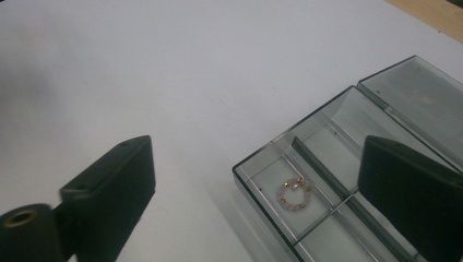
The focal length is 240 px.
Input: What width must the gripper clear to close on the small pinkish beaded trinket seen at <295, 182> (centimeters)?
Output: 2.6
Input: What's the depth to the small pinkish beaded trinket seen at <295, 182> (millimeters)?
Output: 198
